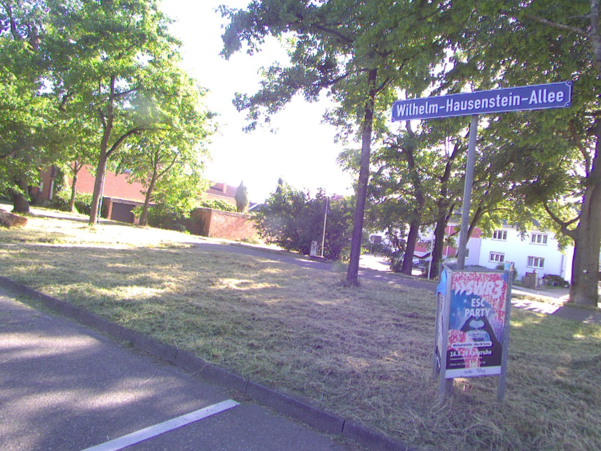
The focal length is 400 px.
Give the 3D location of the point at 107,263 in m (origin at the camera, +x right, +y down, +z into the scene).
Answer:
(-4.21, 0.80, 9.05)

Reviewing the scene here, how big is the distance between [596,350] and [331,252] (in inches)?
729

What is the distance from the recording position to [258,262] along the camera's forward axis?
14490 millimetres

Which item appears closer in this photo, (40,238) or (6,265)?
(6,265)

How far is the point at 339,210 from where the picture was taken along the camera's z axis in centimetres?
2550

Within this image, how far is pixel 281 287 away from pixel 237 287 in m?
1.17

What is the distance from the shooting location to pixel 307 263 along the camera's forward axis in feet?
56.4

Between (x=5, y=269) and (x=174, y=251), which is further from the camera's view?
(x=174, y=251)

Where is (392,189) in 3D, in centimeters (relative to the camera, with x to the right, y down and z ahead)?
(576, -215, 2491)

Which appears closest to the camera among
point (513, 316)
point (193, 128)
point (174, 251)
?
point (513, 316)

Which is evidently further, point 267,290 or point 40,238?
point 40,238

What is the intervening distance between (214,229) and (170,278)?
23.7 m

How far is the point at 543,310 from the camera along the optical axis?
1131cm

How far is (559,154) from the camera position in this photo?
23.5ft

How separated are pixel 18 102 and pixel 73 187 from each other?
706 inches

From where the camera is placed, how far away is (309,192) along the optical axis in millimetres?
23877

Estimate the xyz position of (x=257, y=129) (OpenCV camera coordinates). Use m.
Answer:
(-1.22, -2.65, 11.64)

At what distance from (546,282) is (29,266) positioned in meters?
42.7

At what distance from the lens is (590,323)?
976 cm

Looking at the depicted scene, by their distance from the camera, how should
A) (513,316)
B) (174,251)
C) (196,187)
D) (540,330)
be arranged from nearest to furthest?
(513,316), (540,330), (174,251), (196,187)

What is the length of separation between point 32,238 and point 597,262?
18.7 m

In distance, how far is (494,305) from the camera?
3.42 m

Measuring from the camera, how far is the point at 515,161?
685 inches
